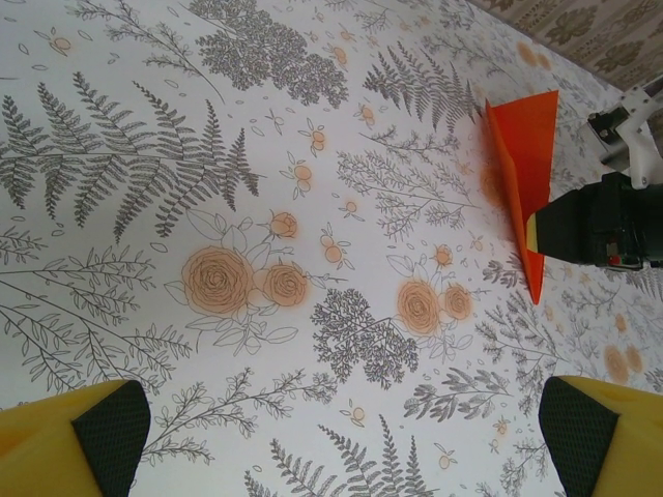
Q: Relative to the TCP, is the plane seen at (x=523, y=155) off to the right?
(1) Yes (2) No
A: (1) Yes
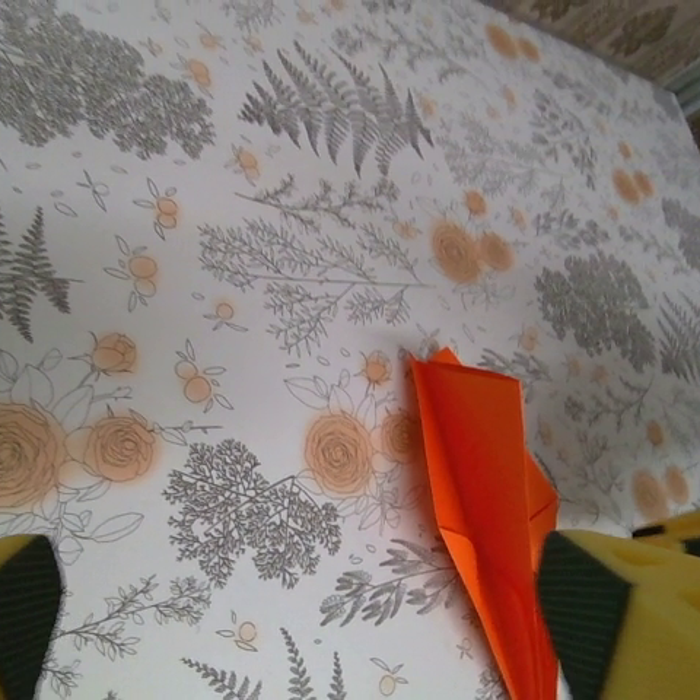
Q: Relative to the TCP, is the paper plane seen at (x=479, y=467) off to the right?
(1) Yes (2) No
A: (1) Yes
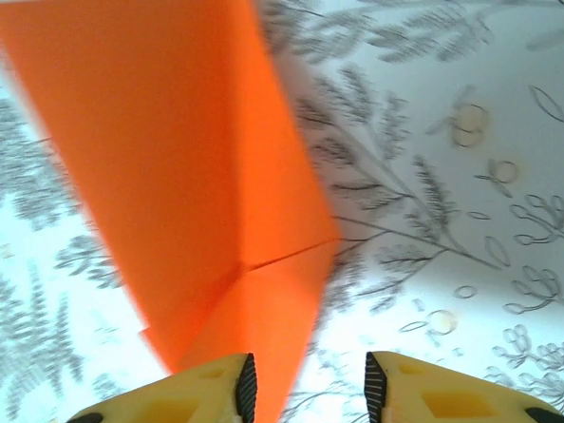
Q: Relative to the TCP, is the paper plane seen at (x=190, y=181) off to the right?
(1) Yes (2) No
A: (2) No
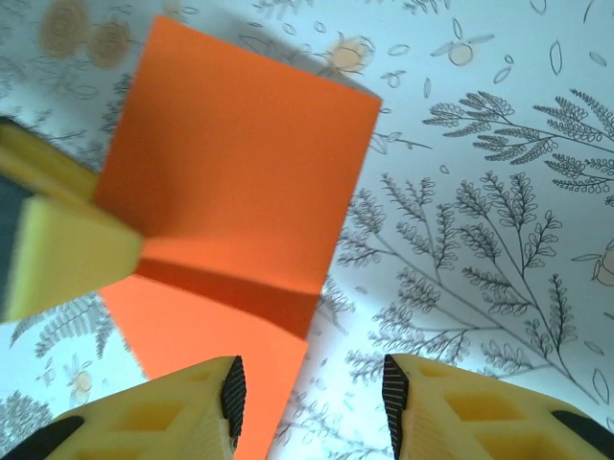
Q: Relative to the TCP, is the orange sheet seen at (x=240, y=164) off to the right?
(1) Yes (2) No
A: (2) No
